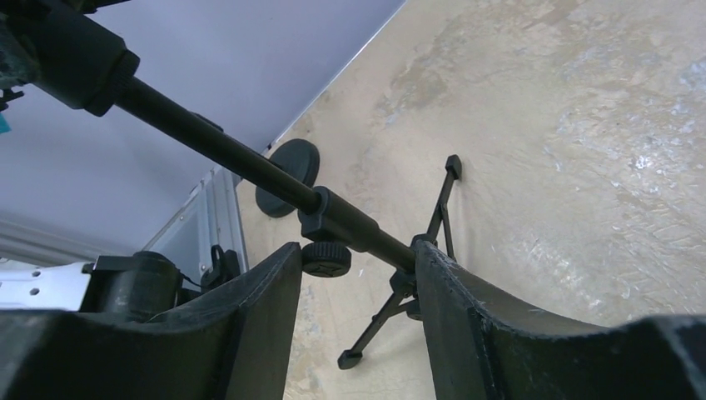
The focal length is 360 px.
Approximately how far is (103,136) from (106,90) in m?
0.540

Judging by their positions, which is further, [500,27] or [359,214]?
[500,27]

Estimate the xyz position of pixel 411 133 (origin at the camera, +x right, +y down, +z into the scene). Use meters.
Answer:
(0.053, -0.072, 0.368)

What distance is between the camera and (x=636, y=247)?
210 mm

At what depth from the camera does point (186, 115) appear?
0.111 metres

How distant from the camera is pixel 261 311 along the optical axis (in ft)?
0.297

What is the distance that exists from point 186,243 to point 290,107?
0.283 m

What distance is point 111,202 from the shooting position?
603 mm

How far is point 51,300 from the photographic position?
305mm

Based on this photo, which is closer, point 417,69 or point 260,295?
point 260,295

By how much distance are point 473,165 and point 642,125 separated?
0.116m

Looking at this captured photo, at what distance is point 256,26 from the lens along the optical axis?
498 mm

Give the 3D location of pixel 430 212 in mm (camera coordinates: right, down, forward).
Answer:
(61, 6, 315)

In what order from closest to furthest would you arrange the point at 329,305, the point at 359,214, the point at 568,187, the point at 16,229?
1. the point at 359,214
2. the point at 568,187
3. the point at 329,305
4. the point at 16,229

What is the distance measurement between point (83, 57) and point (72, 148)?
56.5cm

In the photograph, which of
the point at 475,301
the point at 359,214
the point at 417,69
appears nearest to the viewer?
the point at 475,301

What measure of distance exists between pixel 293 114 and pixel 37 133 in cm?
35.6

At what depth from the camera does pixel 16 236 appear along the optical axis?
1.831ft

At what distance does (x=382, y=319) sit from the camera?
25.8 cm

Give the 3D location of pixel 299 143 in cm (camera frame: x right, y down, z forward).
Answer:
(-7.9, -8.0, 47.2)

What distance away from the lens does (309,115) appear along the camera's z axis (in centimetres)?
51.3

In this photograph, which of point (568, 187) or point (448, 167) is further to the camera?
point (448, 167)

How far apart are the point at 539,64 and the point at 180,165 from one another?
0.545 m
